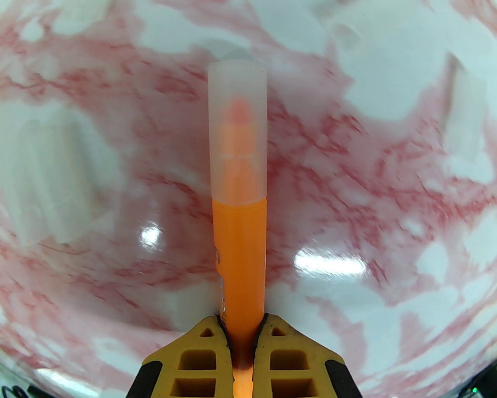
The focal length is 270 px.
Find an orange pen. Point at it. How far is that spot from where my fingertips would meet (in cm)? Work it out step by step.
Where the fingertips would meet: at (228, 321), depth ≈ 9.2 cm
Orange pen: at (237, 83), depth ≈ 6.1 cm
Ahead = object depth - fingertip depth = 6.1 - 9.2 = -3.1 cm
Right of the fingertips ≈ 0.4 cm
Down from the fingertips ≈ -7.5 cm
Total distance = √(ahead² + right² + down²) = √((-3.1)² + 0.4² + (-7.5)²) = 8.1 cm
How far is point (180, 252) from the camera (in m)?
0.08
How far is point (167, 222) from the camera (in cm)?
8.0
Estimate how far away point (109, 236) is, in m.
0.08
